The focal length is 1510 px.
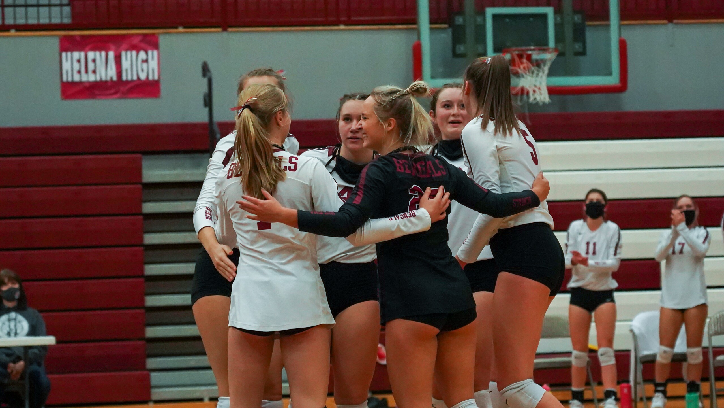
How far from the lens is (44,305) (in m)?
14.8

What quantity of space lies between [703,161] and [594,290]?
13.3 ft

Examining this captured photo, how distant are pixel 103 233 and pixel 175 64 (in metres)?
2.47

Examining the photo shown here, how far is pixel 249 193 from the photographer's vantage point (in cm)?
524

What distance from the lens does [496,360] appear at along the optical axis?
601cm

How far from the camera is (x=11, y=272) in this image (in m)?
12.6

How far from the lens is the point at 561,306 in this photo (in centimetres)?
1516

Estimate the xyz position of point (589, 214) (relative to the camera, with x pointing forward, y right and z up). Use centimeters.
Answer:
(1302, 196, -9)

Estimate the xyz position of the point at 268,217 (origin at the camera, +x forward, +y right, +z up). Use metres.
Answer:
(5.05, -0.31, -0.05)

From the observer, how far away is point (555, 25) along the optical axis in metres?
16.1

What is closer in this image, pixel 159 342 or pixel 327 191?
pixel 327 191

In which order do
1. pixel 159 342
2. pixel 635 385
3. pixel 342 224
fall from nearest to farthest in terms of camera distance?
pixel 342 224
pixel 635 385
pixel 159 342

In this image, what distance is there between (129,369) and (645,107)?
22.0 feet

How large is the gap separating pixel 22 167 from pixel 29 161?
0.31 feet

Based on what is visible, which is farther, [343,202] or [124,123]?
[124,123]

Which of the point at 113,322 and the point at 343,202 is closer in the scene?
the point at 343,202

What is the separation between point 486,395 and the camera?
679 centimetres

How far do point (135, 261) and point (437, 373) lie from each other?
9847 millimetres

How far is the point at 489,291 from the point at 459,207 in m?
0.47

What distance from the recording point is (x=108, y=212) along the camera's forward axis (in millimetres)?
15250

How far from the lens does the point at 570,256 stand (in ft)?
41.0

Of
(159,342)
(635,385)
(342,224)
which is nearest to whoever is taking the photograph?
(342,224)

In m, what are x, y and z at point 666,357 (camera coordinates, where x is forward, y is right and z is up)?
(12.67, 2.55, -1.29)
